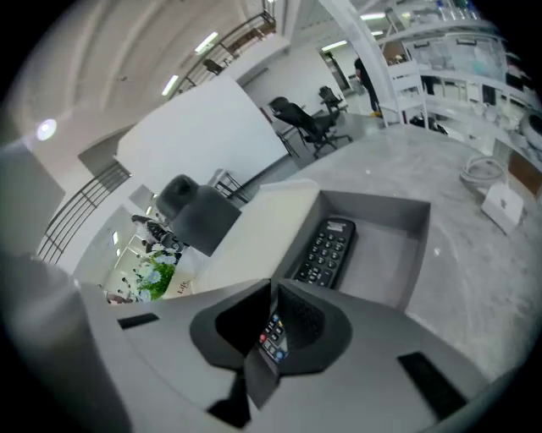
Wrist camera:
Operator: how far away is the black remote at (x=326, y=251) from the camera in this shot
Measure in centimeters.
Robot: 15 centimeters
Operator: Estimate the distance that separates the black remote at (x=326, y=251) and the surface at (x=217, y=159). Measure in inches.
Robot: 123 inches
